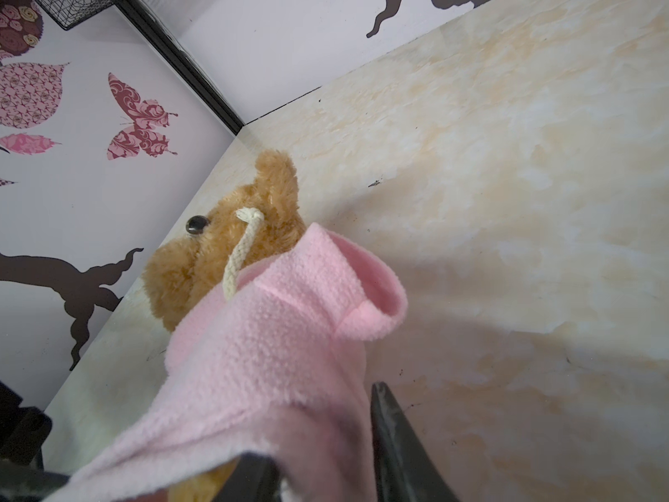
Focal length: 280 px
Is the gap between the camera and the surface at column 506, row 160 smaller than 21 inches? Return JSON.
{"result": true}
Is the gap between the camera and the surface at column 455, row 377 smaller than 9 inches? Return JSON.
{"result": true}
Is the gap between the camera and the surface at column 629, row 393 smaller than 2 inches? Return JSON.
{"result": false}
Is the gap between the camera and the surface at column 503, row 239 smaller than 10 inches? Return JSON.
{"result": true}
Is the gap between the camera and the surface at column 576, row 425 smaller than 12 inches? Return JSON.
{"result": true}
